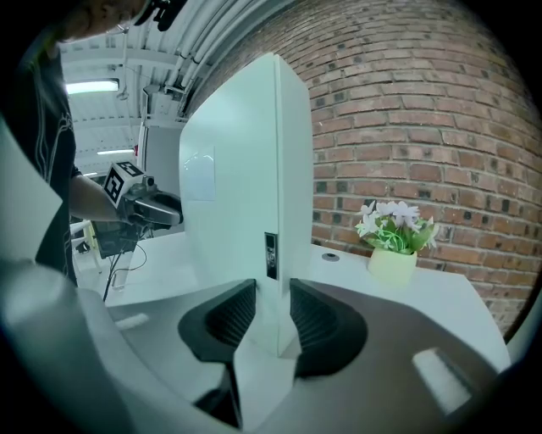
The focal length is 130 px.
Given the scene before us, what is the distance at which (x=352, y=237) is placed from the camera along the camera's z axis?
1.366 ft

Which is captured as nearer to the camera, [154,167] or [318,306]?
[318,306]

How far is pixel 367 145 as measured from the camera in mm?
332

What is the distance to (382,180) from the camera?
32.5 cm

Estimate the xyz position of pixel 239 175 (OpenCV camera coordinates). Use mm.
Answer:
(-27, -35, 106)

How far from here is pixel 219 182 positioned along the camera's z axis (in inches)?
4.76

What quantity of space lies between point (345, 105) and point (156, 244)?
3.202 feet

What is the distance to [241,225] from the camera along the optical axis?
4.40 inches

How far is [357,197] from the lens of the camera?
38.7 centimetres

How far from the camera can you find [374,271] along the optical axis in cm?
26.5

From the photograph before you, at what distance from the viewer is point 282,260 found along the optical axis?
3.84 inches

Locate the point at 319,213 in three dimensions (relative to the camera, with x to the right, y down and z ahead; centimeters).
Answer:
(19.7, -1.3, 49.3)

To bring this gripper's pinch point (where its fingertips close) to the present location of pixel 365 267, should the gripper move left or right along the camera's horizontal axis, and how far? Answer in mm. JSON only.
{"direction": "right", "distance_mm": 284}

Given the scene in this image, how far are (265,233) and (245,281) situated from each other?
0.154 feet

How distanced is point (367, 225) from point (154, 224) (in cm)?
50.4

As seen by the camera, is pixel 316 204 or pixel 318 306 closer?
pixel 318 306

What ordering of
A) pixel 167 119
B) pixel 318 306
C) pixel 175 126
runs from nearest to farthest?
1. pixel 318 306
2. pixel 175 126
3. pixel 167 119

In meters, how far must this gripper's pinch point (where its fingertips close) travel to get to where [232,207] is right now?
0.068

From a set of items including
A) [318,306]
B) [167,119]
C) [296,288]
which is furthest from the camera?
[167,119]

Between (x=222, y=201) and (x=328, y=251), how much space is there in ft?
1.400

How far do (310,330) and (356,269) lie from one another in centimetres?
32.5

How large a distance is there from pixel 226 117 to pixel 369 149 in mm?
450

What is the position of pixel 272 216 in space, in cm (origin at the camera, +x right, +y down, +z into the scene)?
(0.1, 0.0, 9.6)

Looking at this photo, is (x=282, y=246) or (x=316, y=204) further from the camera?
(x=316, y=204)

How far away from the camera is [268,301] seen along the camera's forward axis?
0.346 feet

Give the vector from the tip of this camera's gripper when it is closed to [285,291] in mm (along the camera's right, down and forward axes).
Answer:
(21, 13, -2)

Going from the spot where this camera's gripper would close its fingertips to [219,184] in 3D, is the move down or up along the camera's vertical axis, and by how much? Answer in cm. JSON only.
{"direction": "up", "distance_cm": 8.5}
